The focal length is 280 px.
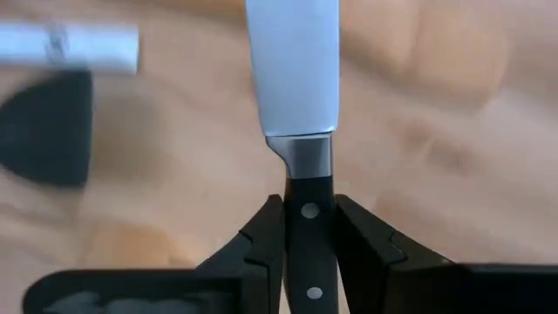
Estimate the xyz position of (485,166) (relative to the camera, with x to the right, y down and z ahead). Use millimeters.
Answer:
(133, 5, 186)

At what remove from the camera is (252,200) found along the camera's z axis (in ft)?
0.65

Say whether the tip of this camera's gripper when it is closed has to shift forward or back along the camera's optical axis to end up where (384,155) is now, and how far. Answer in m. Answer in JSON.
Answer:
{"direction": "forward", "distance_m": 0.082}

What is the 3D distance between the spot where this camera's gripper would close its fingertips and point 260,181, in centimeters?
9.3

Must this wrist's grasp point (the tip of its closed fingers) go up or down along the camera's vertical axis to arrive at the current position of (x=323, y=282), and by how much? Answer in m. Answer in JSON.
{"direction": "down", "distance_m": 0.023}

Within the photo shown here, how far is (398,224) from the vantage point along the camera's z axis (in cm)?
18.9

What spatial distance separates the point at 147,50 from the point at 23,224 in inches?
6.31

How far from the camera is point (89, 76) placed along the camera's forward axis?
211 millimetres

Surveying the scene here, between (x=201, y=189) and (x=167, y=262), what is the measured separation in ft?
0.18

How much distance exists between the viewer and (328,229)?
0.300 feet

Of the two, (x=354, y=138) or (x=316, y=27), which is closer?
(x=316, y=27)

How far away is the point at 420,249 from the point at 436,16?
188 mm

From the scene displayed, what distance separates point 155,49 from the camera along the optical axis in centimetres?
20.8

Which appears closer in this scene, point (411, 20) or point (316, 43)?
point (316, 43)

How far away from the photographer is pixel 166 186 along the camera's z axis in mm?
204

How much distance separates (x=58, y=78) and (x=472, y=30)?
11.92 inches

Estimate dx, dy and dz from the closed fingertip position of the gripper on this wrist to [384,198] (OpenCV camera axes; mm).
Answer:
(57, 9, 81)

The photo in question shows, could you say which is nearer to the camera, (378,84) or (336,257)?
(336,257)

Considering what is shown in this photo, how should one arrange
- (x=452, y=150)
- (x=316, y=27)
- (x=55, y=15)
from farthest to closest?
(x=55, y=15)
(x=452, y=150)
(x=316, y=27)

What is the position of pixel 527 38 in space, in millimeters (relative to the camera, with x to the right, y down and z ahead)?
(161, -80, 186)

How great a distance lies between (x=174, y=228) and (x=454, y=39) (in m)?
0.23

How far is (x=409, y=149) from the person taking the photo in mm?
190

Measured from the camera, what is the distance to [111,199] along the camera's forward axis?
20.7 centimetres

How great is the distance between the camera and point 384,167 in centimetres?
19.1

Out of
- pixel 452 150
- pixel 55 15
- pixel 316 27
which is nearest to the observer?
pixel 316 27

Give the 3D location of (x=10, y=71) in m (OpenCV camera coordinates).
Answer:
(-0.212, -0.067, 0.216)

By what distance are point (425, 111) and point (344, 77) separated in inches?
2.34
